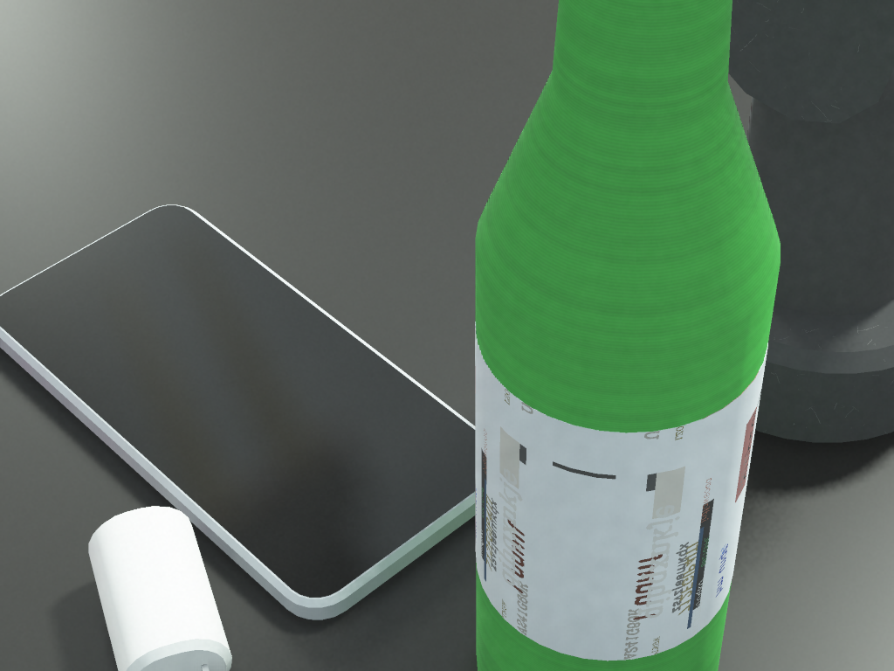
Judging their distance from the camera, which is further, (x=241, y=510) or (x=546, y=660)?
(x=241, y=510)

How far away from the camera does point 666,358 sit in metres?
0.347

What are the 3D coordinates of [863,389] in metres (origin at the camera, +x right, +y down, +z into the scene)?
(0.110, 0.014, 0.493)

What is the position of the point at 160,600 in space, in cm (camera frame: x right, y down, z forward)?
(-6.9, 6.4, 44.8)

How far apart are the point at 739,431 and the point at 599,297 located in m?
0.054

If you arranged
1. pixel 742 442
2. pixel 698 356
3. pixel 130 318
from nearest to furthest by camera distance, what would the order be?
pixel 698 356, pixel 742 442, pixel 130 318

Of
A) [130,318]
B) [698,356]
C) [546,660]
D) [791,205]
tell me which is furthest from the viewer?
[130,318]

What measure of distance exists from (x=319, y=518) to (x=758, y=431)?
0.405ft

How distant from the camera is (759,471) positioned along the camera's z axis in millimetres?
505

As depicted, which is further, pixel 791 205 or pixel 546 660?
pixel 791 205

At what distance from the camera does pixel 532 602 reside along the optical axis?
1.340 ft

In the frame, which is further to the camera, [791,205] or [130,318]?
[130,318]

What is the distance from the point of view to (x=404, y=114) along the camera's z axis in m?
0.619

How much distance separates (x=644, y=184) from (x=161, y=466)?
21.1 centimetres

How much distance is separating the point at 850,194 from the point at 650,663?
133 millimetres

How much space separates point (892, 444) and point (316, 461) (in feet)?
0.520

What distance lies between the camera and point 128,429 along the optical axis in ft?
1.667

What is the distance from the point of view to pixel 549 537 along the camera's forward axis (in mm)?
389

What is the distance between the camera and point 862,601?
18.65 inches

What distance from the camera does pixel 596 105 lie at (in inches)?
12.84

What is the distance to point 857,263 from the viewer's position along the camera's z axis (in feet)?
1.592

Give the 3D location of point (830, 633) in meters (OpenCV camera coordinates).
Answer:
(0.096, 0.075, 0.467)

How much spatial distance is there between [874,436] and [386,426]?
5.26 inches
